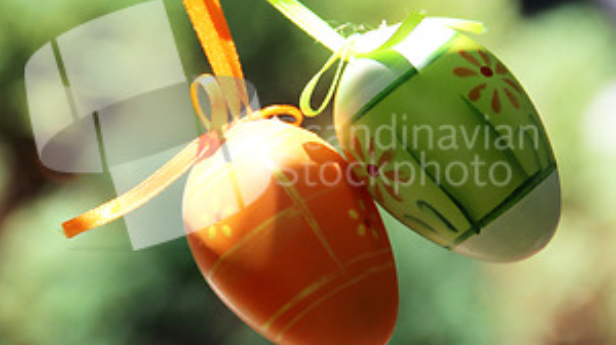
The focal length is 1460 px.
Based on this photo, what's the distance between the orange hanging egg at pixel [292, 243] and the green decorated egg at pixel [448, 140]? (in centimeters) Answer in a sentence.
The straight-line distance between the orange hanging egg at pixel [292, 243] and the green decorated egg at pixel [448, 140] is 4.1 centimeters.

What width must the gripper clear to close on the green decorated egg at pixel [448, 140]? (in centimeters) Answer in a sentence.
The green decorated egg at pixel [448, 140] is roughly 4.0 centimeters across.

depth of the green decorated egg at pixel [448, 140]
(in centimeters) Answer in a sentence.
The distance from the camera to the green decorated egg at pixel [448, 140] is 31.8 centimeters.

In the real world, how long is the green decorated egg at pixel [448, 140]? (in centimeters) Answer in a sentence.
The longest measurement of the green decorated egg at pixel [448, 140] is around 6.0 centimeters.

Depth of the orange hanging egg at pixel [292, 243] from the viewer? (in centimeters) Answer in a sentence.
The orange hanging egg at pixel [292, 243] is at a depth of 31.6 centimeters.

